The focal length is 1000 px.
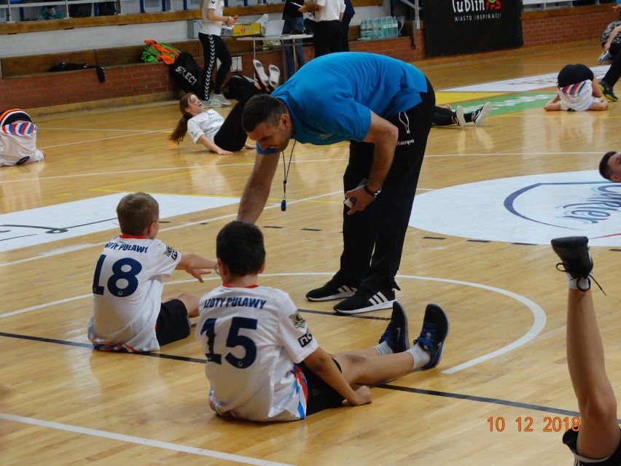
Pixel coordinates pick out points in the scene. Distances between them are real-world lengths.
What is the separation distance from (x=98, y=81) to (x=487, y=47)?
10.1 meters

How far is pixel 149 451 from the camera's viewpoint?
11.6 ft

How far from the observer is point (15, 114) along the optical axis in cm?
1124

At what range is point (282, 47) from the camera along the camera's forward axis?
18.7 m

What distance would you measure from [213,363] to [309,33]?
14811 millimetres

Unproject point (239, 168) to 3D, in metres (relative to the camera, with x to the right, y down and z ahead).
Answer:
(-0.75, -0.68, 10.46)

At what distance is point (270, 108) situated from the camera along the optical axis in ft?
14.4

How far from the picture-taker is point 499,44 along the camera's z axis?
77.4 ft

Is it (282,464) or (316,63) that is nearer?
(282,464)

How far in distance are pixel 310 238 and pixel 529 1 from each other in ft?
62.0

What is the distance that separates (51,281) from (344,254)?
1997 mm

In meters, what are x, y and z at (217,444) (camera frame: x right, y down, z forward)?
(-0.33, 0.76, 3.56)

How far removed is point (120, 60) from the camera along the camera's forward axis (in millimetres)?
17828

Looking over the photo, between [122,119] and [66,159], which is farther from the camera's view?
[122,119]

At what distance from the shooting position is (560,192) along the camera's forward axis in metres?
7.99

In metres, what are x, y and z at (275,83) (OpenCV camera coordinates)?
(-0.57, -2.46, 16.41)

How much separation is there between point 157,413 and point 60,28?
562 inches

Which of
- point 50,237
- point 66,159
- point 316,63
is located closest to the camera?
point 316,63

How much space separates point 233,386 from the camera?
12.1ft

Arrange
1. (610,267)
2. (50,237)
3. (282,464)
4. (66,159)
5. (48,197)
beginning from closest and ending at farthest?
(282,464) → (610,267) → (50,237) → (48,197) → (66,159)

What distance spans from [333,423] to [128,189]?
6179 millimetres

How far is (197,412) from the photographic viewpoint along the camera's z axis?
3.92m
